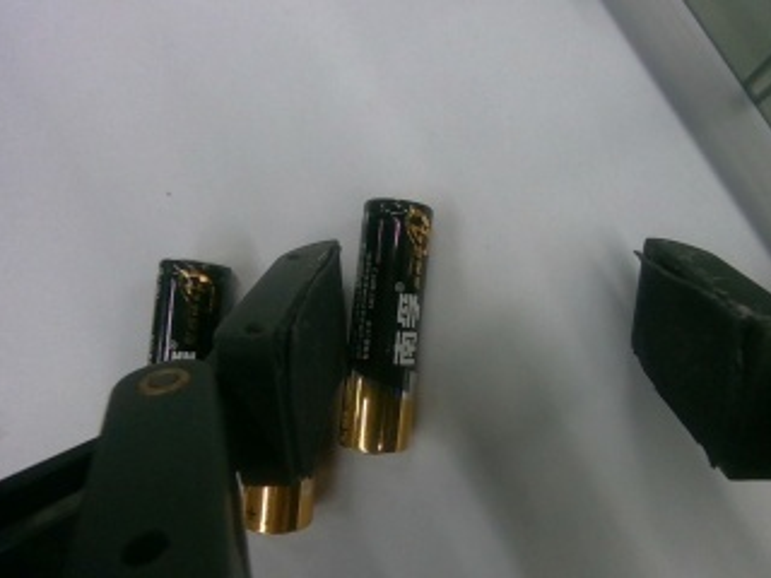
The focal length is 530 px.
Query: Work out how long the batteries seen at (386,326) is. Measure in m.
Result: I'd guess 0.049 m.
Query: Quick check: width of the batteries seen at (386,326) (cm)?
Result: I'd put it at 1.3 cm.
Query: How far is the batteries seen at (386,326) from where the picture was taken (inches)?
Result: I'd estimate 3.9 in.
